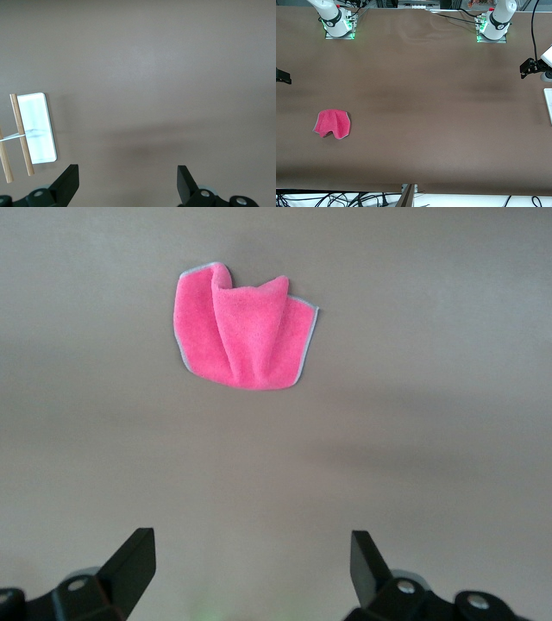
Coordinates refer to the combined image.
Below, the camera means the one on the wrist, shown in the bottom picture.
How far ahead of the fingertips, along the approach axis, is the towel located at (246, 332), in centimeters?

31.1

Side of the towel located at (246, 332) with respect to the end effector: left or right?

left

